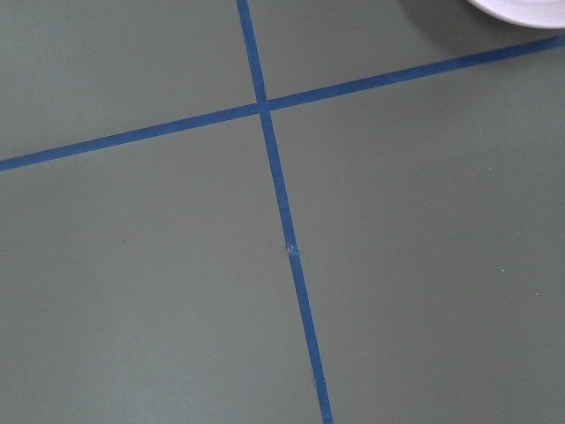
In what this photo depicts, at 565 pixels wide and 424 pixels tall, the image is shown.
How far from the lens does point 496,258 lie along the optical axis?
1.238 feet

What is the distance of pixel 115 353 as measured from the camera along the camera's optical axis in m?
0.410

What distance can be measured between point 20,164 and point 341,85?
319 mm

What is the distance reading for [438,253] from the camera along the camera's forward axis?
14.99 inches

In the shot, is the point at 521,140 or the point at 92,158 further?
the point at 92,158

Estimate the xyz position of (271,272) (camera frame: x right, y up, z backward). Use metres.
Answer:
(-0.011, -0.056, -0.393)

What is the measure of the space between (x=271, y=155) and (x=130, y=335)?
226mm

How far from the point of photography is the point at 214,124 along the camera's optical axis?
0.386 m

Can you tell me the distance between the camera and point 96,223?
1.316ft

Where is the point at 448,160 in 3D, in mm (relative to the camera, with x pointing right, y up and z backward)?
(150, 49, -374)

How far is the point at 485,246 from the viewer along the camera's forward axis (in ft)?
1.238

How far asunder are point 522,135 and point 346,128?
0.156 m

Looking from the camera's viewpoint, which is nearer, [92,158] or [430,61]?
[430,61]

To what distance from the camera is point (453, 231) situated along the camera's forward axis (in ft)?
1.241

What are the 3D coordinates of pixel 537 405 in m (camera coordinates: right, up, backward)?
(0.240, -0.180, -0.385)

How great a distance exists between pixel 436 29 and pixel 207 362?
0.378 meters

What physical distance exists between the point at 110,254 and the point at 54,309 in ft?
0.272

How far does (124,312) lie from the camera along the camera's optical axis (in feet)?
1.333

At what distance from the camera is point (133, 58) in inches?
15.19

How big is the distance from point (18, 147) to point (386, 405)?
43.6 cm
